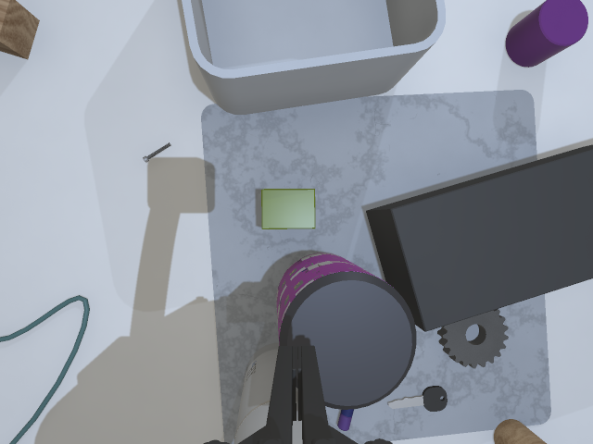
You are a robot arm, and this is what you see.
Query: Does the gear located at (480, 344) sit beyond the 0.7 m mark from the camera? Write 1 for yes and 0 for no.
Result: 0
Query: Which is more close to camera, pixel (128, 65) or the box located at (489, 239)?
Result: The box located at (489, 239)
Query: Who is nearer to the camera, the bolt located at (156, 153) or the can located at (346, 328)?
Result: The can
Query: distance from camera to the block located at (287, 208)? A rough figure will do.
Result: Roughly 0.26 m
